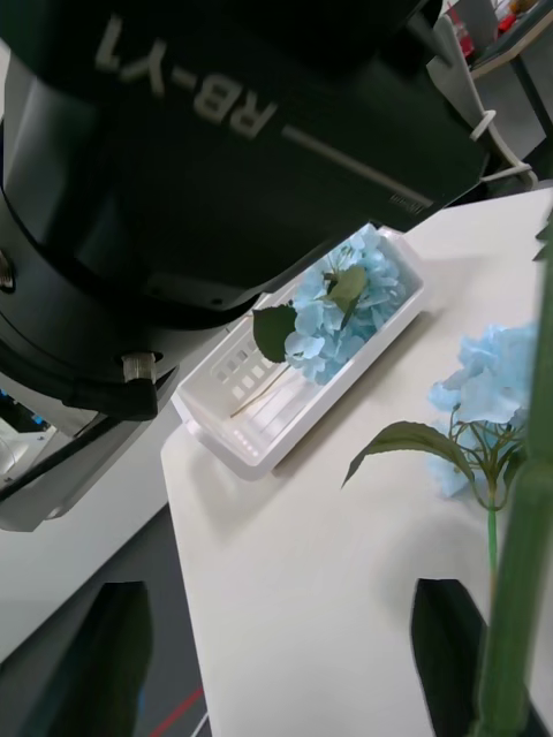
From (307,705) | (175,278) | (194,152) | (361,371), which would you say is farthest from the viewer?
(361,371)

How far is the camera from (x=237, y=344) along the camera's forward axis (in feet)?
2.560

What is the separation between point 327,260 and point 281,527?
1.203ft

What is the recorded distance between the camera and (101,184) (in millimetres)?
92

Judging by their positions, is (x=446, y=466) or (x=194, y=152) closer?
(x=194, y=152)

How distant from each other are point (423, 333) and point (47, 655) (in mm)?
2509

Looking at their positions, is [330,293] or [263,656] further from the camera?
[330,293]

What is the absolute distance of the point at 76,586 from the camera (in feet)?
8.094

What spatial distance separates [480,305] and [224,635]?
461 millimetres

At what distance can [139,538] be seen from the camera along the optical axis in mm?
2559

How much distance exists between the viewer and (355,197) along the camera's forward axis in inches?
4.02

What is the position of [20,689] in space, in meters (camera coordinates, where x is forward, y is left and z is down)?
(2.130, 1.190, 1.519)

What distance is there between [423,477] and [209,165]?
38.0cm

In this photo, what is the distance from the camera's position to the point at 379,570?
370mm

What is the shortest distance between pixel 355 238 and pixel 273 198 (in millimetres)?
534

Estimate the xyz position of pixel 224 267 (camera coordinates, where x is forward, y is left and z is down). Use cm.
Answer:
(11.5, 1.2, -2.6)

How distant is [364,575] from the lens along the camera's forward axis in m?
0.376

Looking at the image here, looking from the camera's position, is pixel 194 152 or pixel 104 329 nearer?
pixel 194 152

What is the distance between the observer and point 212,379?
781 mm

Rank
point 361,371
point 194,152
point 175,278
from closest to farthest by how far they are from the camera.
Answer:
1. point 194,152
2. point 175,278
3. point 361,371

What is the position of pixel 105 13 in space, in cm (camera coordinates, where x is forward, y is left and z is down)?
(6.3, 2.3, -5.0)

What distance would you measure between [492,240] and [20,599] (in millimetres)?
2768

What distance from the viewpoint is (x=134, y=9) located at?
0.206ft
